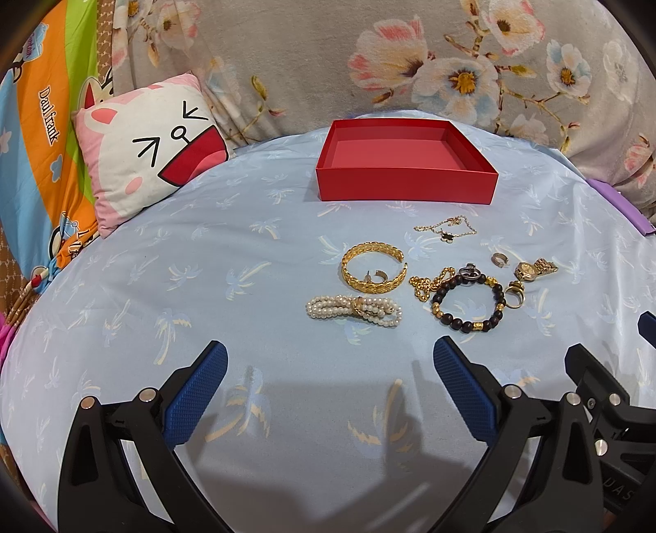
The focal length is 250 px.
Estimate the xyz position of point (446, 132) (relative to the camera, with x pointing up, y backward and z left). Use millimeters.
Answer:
(276, -427, -244)

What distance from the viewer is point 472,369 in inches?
3.05

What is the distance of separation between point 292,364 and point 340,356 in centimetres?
3.2

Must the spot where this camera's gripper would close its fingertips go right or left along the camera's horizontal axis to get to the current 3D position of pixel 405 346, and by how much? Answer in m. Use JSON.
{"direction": "right", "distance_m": 0.051}

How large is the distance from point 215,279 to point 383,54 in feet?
1.77

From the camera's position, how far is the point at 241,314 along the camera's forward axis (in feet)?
0.62

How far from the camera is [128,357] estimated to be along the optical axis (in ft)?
0.51

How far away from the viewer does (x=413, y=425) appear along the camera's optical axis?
0.11 m

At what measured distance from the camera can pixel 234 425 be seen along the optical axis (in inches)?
4.77

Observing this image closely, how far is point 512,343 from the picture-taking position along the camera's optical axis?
0.455 feet

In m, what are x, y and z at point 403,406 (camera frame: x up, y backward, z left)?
(-0.080, -0.124, -0.043)

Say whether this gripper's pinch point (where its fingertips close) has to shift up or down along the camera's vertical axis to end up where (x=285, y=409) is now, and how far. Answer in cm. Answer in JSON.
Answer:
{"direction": "down", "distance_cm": 5.0}

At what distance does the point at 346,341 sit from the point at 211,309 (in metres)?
0.12

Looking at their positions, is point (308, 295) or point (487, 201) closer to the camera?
point (308, 295)

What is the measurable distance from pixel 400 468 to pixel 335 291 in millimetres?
139

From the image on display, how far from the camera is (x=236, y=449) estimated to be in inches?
4.31

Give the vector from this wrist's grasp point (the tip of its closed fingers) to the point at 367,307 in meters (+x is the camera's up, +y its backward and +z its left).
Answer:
(0.007, -0.037, -0.027)

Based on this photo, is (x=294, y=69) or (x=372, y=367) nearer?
(x=372, y=367)

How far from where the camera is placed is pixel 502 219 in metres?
0.26

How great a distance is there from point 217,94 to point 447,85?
0.57 m

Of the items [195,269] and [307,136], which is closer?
[195,269]

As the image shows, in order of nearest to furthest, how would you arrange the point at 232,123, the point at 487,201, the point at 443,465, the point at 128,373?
1. the point at 443,465
2. the point at 128,373
3. the point at 487,201
4. the point at 232,123

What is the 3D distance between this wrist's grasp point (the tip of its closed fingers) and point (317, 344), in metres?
0.04

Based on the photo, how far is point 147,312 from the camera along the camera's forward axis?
0.642 ft

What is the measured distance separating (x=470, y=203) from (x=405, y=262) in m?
0.17

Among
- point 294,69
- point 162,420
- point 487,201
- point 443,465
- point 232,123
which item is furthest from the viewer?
point 232,123

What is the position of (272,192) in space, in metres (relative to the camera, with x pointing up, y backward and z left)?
(0.113, -0.371, 0.086)
